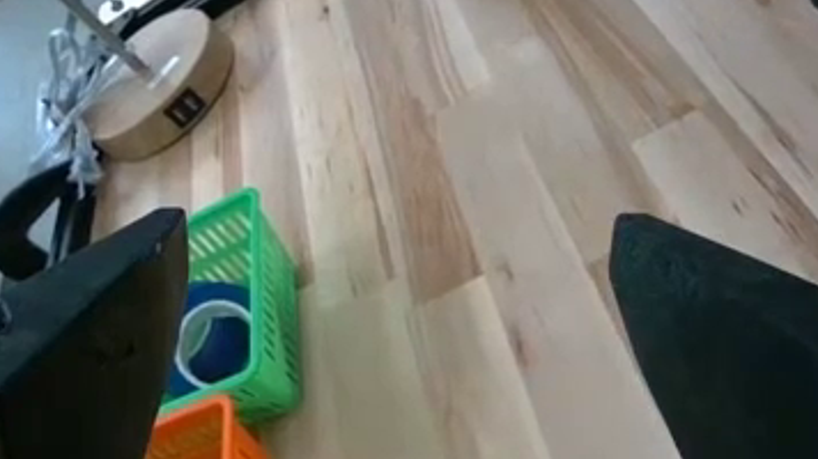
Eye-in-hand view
<question>If one arm comes in from the left edge of the photo and another from the right, which arm is nearer to the green plastic basket near (267, 391), left or right?</question>
<answer>left</answer>
<question>Suppose a fan blew on the blue tape roll near (210, 356) from the side that faces the centre of the picture. Which way would it get pushed, left or right?</question>
<answer>left</answer>
